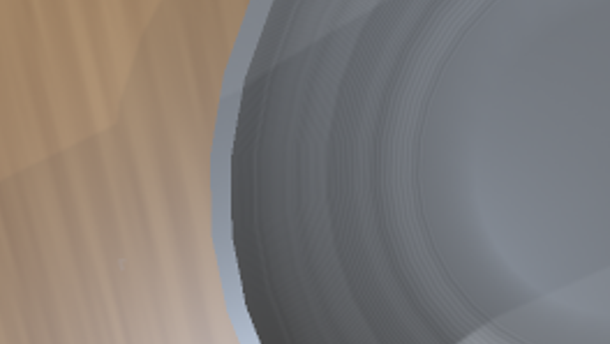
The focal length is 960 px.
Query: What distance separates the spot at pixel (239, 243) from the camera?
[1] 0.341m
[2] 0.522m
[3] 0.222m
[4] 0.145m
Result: 4
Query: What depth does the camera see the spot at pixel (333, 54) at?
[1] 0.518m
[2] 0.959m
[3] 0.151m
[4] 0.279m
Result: 3
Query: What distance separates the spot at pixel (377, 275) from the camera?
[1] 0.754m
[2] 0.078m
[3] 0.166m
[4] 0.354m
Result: 3
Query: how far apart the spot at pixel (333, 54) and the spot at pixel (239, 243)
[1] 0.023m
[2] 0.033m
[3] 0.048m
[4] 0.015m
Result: 2
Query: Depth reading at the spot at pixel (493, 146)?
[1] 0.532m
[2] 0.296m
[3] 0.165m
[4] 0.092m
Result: 3
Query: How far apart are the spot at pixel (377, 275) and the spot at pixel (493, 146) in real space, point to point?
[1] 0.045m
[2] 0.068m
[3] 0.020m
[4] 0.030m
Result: 4
